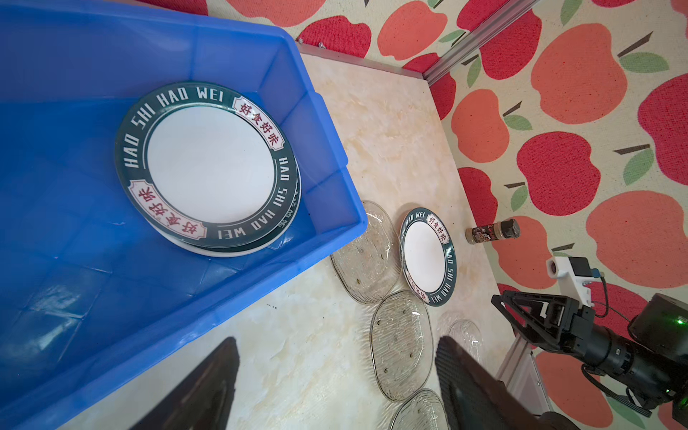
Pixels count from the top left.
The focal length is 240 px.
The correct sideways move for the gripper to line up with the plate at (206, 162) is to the left.
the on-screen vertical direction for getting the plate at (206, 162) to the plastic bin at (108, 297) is down
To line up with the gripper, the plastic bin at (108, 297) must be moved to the right in this image.
